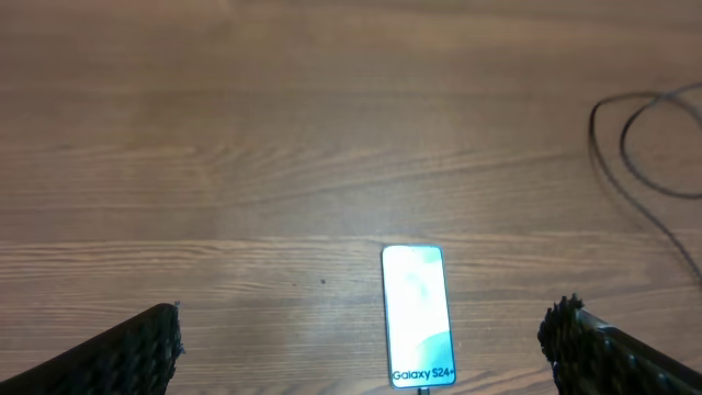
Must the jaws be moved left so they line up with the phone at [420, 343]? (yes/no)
no
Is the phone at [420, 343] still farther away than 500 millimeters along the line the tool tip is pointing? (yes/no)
no
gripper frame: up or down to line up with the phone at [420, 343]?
down
